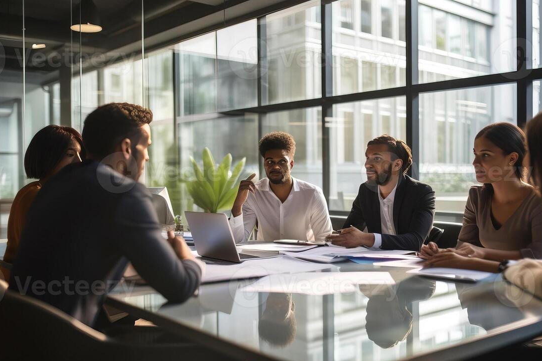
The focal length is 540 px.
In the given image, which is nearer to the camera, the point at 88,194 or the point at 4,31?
the point at 88,194

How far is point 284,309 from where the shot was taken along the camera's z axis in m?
1.38

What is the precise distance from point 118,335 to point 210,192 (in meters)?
4.52

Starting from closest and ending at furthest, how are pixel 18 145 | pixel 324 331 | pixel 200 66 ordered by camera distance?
1. pixel 324 331
2. pixel 18 145
3. pixel 200 66

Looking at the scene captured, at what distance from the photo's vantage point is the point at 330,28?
19.1 ft

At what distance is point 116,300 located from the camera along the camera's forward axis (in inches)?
61.7

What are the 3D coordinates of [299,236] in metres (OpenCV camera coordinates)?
(0.18, 0.35, 3.39)

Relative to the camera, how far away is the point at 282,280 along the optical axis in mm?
1788

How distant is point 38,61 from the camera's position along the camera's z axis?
4.95 m

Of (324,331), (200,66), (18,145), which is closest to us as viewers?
(324,331)

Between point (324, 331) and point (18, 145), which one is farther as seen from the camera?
point (18, 145)

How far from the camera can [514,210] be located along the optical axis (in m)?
2.20

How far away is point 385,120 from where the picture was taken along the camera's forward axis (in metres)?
5.50

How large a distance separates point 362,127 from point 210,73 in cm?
173

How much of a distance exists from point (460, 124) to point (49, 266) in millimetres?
4471

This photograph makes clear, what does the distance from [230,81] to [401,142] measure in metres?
3.22

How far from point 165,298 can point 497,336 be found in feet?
2.79

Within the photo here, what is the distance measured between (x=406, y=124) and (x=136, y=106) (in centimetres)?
377

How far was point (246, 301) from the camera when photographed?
4.84ft

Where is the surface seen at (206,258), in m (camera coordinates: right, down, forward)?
(-0.27, 0.33, 2.31)

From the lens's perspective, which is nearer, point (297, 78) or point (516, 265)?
point (516, 265)

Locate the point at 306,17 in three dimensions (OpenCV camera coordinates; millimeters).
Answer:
(401, -1828, 6093)

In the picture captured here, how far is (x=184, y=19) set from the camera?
221 inches
